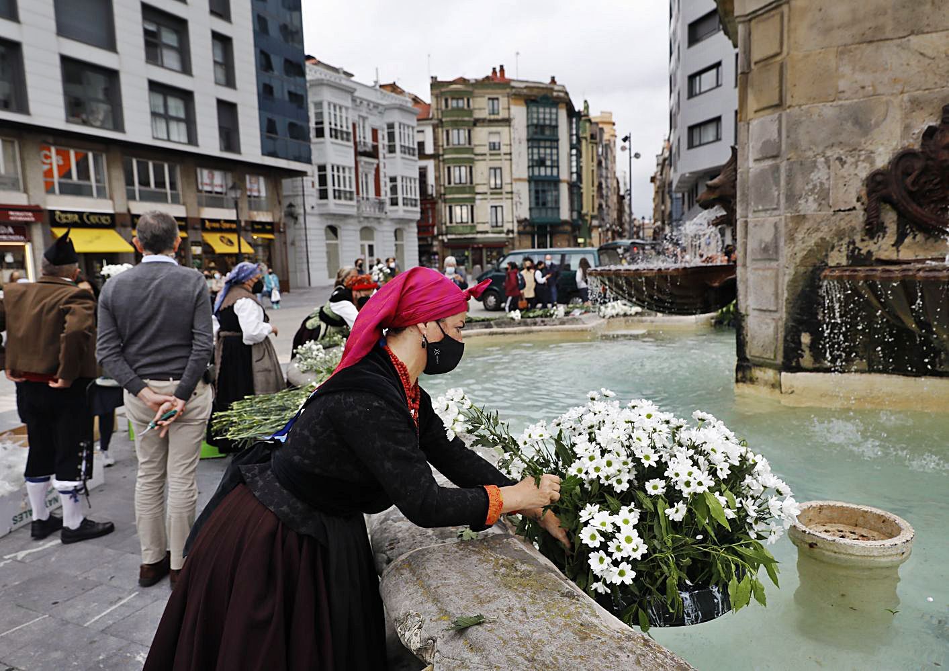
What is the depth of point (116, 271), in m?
7.24
